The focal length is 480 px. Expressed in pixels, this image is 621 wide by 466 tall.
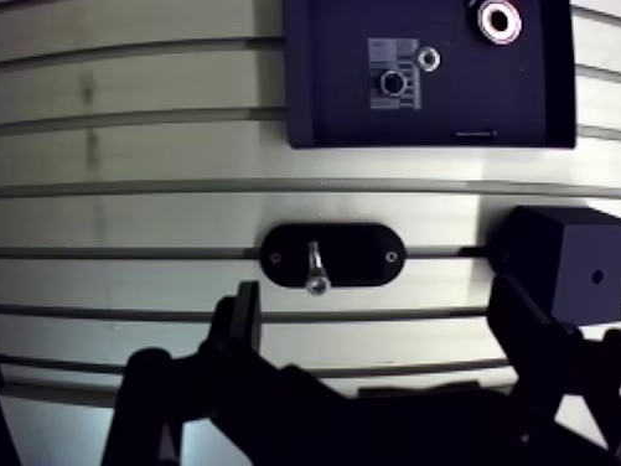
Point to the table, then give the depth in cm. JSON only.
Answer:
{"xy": [118, 161], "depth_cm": 32.0}

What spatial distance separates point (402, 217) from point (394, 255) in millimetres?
29

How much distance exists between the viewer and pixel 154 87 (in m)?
0.310

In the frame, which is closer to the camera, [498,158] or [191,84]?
[191,84]

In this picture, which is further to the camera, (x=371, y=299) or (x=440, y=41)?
(x=371, y=299)

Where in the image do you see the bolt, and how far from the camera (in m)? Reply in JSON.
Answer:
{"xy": [316, 267], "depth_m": 0.302}

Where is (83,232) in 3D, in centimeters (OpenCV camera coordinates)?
(-17.1, -0.1, 33.0)

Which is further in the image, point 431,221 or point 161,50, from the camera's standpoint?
point 431,221

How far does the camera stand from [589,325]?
0.972 feet

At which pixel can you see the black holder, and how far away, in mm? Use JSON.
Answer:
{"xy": [356, 252], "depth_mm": 333}

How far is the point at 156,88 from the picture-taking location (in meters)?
0.311

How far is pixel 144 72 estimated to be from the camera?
12.10 inches

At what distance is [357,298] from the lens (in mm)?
355

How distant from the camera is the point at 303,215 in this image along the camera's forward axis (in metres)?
0.338

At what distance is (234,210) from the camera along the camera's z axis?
33.4 cm

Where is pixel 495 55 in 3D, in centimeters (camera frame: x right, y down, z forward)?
(13.6, -13.0, 31.3)

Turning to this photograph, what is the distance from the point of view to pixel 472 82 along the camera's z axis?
31.7 centimetres

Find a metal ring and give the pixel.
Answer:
(500, 17)

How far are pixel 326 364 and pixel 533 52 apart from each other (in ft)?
0.958

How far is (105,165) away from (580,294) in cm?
34.9

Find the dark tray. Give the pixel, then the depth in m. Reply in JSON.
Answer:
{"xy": [513, 98], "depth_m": 0.321}

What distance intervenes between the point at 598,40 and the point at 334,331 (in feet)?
1.067
